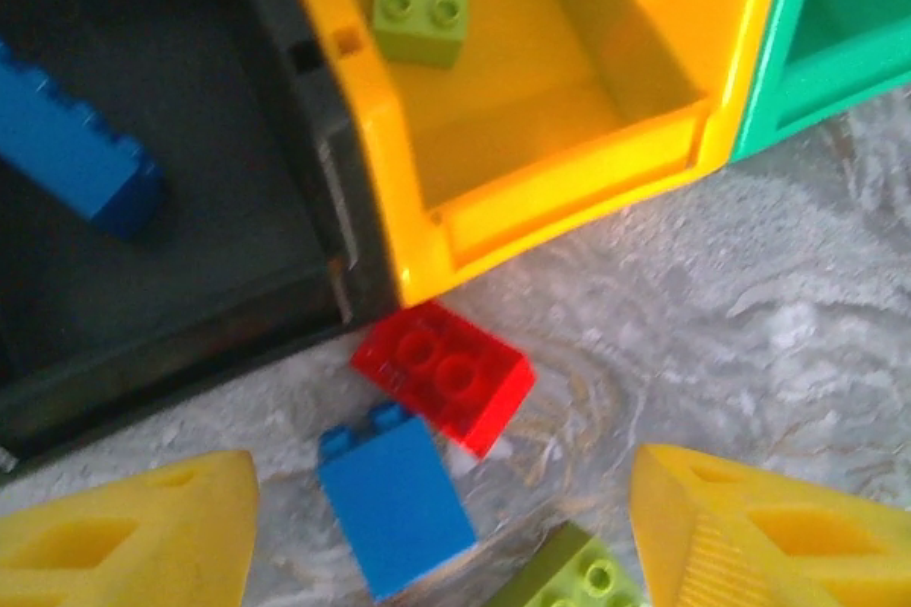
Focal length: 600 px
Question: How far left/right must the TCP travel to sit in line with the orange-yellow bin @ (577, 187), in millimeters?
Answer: 41 mm right

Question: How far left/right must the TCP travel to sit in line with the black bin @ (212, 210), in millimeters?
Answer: 75 mm left

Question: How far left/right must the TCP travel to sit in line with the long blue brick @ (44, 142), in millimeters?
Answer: 106 mm left

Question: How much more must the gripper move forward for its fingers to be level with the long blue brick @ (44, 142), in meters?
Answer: 0.086 m

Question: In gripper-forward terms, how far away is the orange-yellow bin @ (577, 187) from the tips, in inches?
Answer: 4.0 in

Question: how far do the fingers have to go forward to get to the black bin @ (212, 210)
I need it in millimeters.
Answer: 113 mm

